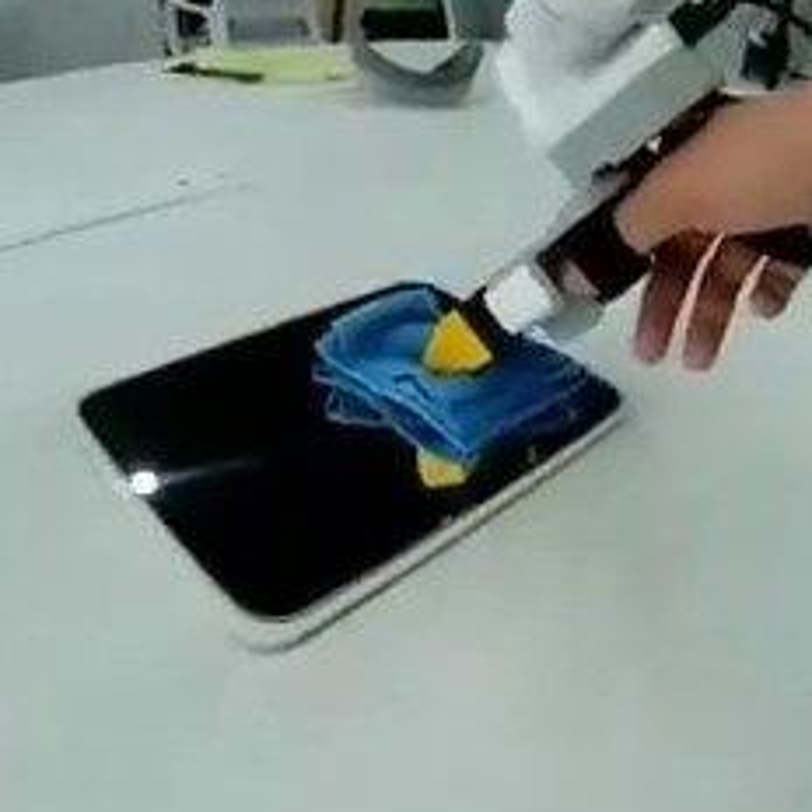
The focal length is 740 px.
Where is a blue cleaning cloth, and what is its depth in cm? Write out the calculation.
Position in the image: (372, 369)
Edge pixels: (327, 330), (545, 433)
Apparent span = √((545 - 327)² + (433 - 330)²) = 241 px
Physical span ≈ 11.5 cm
Distance from the camera = focal length · physical span / apparent span = 740 · 11.5 / 241 = 35.3 cm
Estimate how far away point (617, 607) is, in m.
0.26
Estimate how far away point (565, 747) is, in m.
0.21
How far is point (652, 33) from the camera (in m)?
0.23
